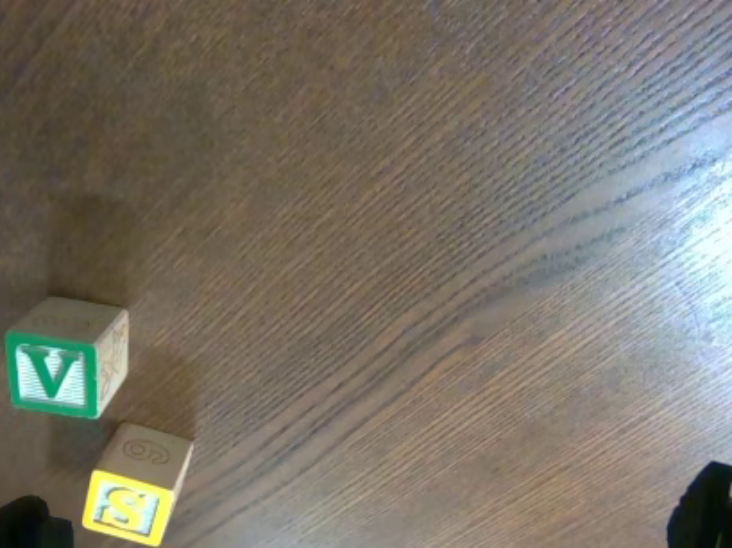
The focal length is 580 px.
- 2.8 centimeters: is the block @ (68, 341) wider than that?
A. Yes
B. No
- A. Yes
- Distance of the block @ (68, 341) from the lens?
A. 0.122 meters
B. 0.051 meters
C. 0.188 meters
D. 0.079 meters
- C. 0.188 meters
